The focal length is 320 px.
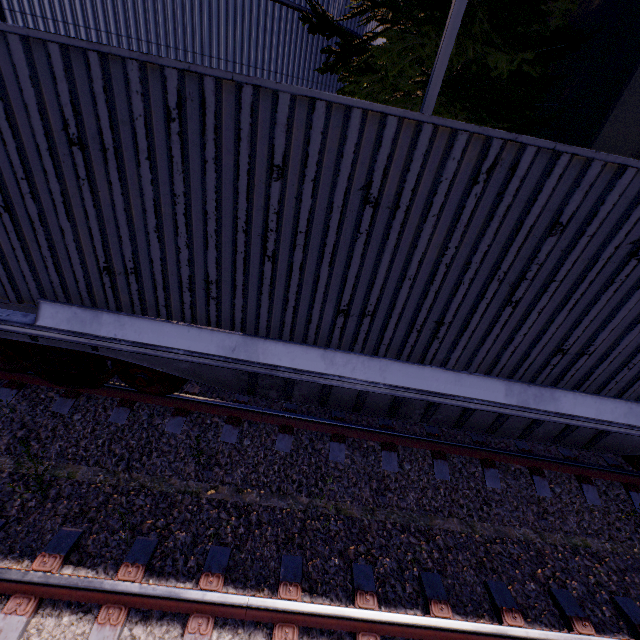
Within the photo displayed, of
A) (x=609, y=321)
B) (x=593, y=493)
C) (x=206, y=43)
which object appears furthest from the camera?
(x=206, y=43)

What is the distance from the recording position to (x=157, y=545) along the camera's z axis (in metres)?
3.34

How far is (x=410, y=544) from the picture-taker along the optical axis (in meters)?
3.87

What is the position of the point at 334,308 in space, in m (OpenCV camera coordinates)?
(0.16, -0.12, 3.47)

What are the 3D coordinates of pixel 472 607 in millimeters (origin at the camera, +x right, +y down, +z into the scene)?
(1616, 3046, 3391)

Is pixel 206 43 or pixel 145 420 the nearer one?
pixel 145 420

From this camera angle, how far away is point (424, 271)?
3176mm

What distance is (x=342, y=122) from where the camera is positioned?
2.50 metres

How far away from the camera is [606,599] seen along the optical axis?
372 cm

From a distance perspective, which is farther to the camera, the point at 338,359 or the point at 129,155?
the point at 338,359

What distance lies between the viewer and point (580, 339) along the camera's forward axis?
3.53 meters

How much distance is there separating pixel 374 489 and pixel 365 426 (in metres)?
0.83

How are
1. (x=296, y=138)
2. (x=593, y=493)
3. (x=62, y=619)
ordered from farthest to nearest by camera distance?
(x=593, y=493) > (x=62, y=619) > (x=296, y=138)

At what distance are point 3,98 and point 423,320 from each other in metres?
4.12

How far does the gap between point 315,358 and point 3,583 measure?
3424 mm

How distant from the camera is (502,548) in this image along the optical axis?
4.03 meters

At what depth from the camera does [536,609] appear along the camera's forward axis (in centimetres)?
349

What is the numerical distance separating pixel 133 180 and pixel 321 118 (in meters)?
1.73

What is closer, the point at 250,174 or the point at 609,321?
the point at 250,174

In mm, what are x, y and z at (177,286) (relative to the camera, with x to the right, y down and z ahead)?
(-1525, -358, 3424)

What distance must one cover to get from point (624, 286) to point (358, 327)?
2.64 meters

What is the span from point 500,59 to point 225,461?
9406mm

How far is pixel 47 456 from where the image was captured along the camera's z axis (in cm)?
396
